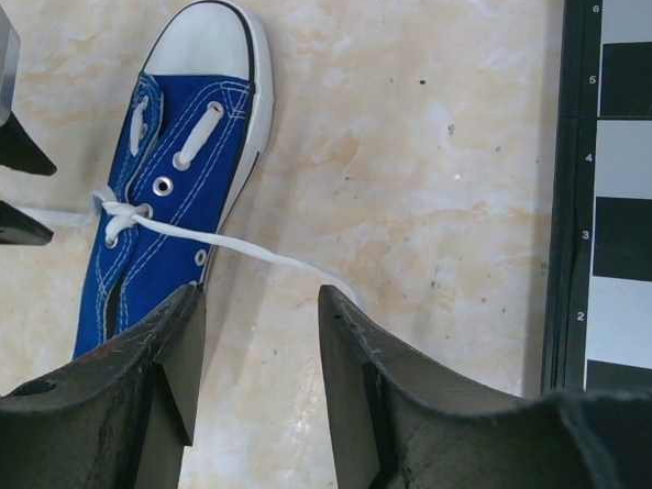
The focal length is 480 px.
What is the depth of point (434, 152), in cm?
25.5
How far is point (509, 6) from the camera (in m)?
0.254
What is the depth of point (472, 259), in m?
0.241
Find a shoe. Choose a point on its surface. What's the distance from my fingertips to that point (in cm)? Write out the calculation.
Where the fingertips would meet: pixel (257, 294), depth ≈ 14.9 cm
Shoe: pixel (200, 109), depth ≈ 24.5 cm
Ahead = object depth − fingertip depth = 24.5 − 14.9 = 9.6 cm
Right of the fingertips ≈ -3.2 cm
Down from the fingertips ≈ -8.2 cm
Straight-line distance = √(ahead² + right² + down²) = √(9.6² + (-3.2)² + (-8.2)²) = 13.0 cm
